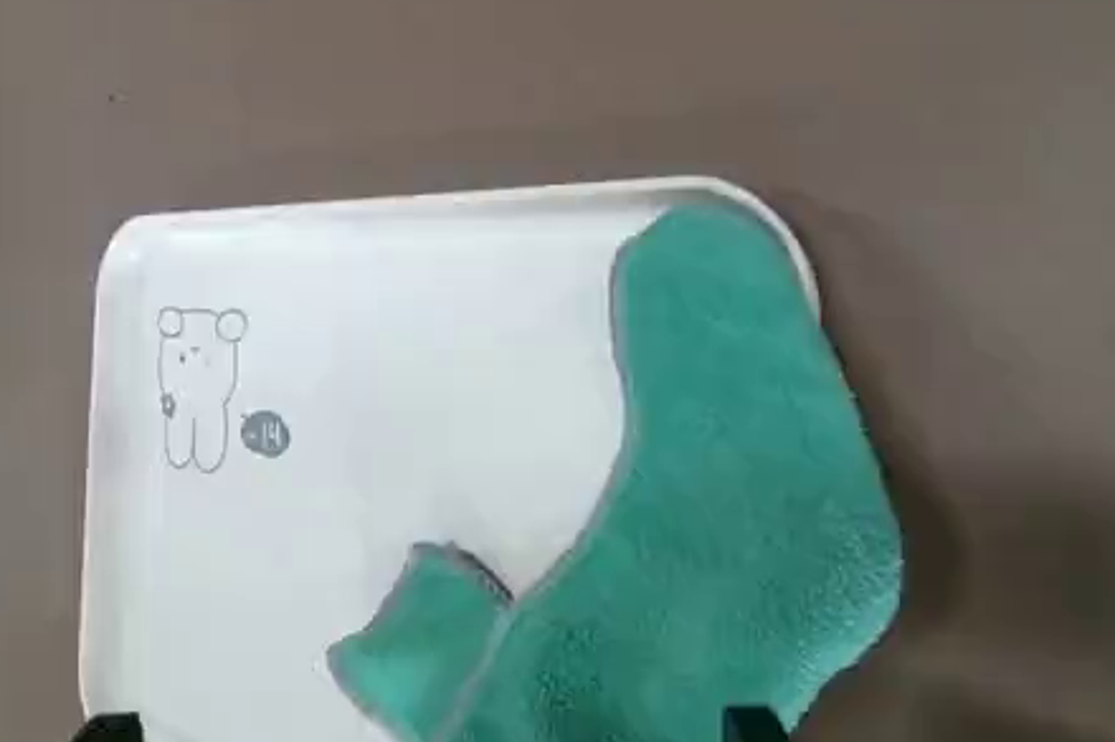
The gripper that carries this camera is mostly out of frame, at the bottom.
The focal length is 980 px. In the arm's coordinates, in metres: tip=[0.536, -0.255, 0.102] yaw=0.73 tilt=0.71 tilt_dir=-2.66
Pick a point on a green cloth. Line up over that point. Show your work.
Green cloth: at (700, 593)
Going straight down, the gripper lands at: (671, 635)
Gap right in the image ~ 0.007 m
Gap up in the image ~ 0.010 m
Image right, in the arm's axes = (cos(yaw), sin(yaw)) = (cos(0.73), sin(0.73)) = (0.745, 0.667)
Image up, in the arm's axes = (-sin(yaw), cos(yaw)) = (-0.667, 0.745)
Move = gap right * image right + gap up * image up = 0.007 * (0.745, 0.667) + 0.010 * (-0.667, 0.745) = (-0.001, 0.012) m
Goal = tip + move = (0.536, -0.255) + (-0.001, 0.012) = (0.535, -0.243) m
Distance to move = sqrt((-0.001)**2 + 0.012**2) = 0.012 m
Lined up before moving (within 0.02 m)? 0.012 < 0.02, so yes
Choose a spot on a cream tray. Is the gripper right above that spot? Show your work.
Cream tray: at (307, 497)
Going straight down, the gripper lands at: (671, 635)
Gap right in the image ~ -0.158 m
Gap up in the image ~ 0.021 m
Image right, in the arm's axes = (cos(yaw), sin(yaw)) = (cos(0.73), sin(0.73)) = (0.745, 0.667)
Image up, in the arm's axes = (-sin(yaw), cos(yaw)) = (-0.667, 0.745)
Move = gap right * image right + gap up * image up = -0.158 * (0.745, 0.667) + 0.021 * (-0.667, 0.745) = (-0.132, -0.090) m
Goal = tip + move = (0.536, -0.255) + (-0.132, -0.090) = (0.404, -0.345) m
Distance to move = sqrt((-0.132)**2 + (-0.090)**2) = 0.160 m
Lined up (within 0.02 m)? 0.160 >= 0.02, so no
